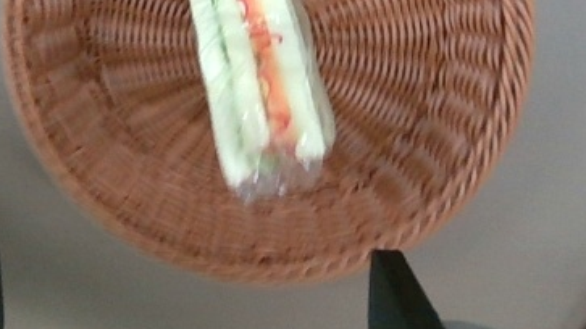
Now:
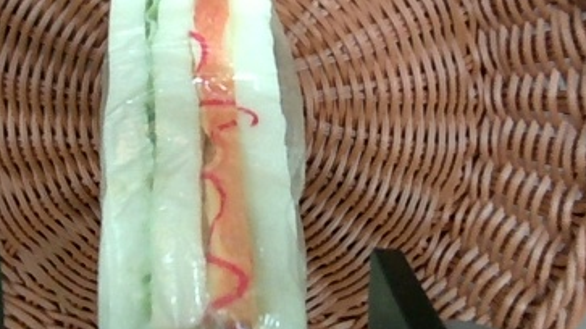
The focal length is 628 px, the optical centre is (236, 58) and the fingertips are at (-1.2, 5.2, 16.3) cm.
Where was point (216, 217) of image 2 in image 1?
[268, 94]
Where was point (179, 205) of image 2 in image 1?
[247, 91]
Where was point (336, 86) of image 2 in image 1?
[338, 7]
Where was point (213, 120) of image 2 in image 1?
[258, 44]
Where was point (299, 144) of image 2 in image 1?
[309, 46]
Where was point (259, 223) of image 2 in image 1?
[290, 91]
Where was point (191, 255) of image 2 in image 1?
[257, 114]
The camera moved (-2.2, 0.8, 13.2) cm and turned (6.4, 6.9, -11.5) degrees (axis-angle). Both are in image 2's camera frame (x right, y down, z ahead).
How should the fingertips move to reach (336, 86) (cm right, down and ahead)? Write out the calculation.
Match in image 1: (338, 7)
Lens distortion: small
With the camera's turn undone = (338, 7) rotated by (-6.4, -6.9, 11.5) degrees = (263, 91)
Shift in x = 263 − 336 = -73 px
Pixels from centre = 263 − 236 = 27 px
Depth = (focal length × move right − pixels from centre × move ahead) / shift = (628 × (-2.2) − 27 × 13.2) / (-73) = (-1381.6 − 356.4) / (-73) = -1738 / (-73) = 23.8 cm
Right of the camera = (x − centre x) × depth / focal length = (336 − 236) × 23.8 / 628 = 3.8 cm
Down from the camera = (y − centre y) × depth / focal length = (86 − 58) × 23.8 / 628 = 1.1 cm
From the fingertips = (right, down, depth) − fingertips = (3.8, 1.1, 23.8) − (-1.2, 5.2, 16.3) = (5.0, -4.1, 7.5) cm
Between the fingers? no
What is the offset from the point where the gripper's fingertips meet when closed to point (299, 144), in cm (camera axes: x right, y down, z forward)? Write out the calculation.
Match in image 1: (309, 46)
Lens distortion: small
With the camera's turn undone = (309, 46) rotated by (-6.4, -6.9, 11.5) degrees = (228, 123)
Shift in x = 228 − 299 = -71 px
Pixels from centre = 228 − 236 = -8 px
Depth = (focal length × move right − pixels from centre × move ahead) / shift = (628 × (-2.2) − (-8) × 13.2) / (-71) = (-1381.6 − (-105.6)) / (-71) = -1276 / (-71) = 18.0 cm
Right of the camera = (x − centre x) × depth / focal length = (299 − 236) × 18.0 / 628 = 1.8 cm
Down from the camera = (y − centre y) × depth / focal length = (144 − 58) × 18.0 / 628 = 2.5 cm
From the fingertips = (right, down, depth) − fingertips = (1.8, 2.5, 18.0) − (-1.2, 5.2, 16.3) = (3.0, -2.7, 1.7) cm
Between the fingers? no
